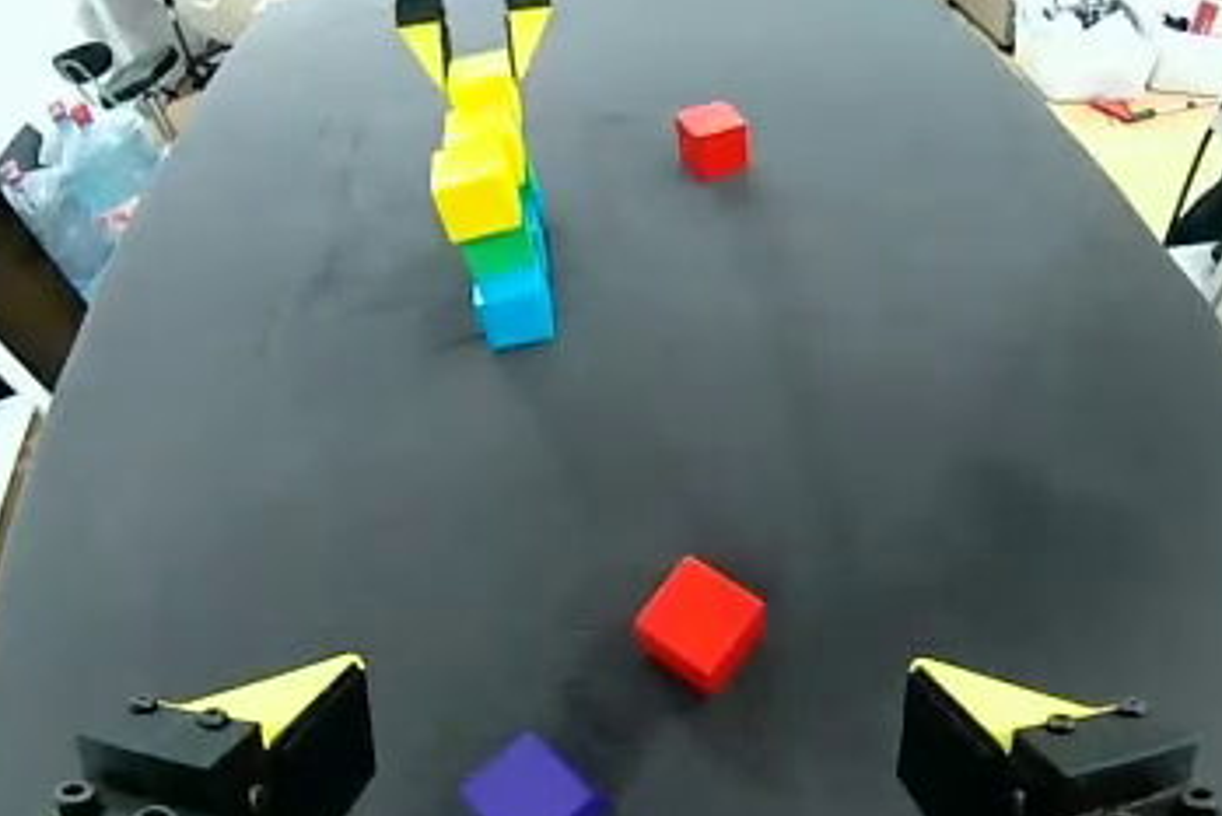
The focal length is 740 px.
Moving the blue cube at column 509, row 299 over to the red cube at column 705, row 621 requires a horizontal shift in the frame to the right.
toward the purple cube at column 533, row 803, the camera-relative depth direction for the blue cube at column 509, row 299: closer
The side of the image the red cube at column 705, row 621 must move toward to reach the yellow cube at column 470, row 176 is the left.
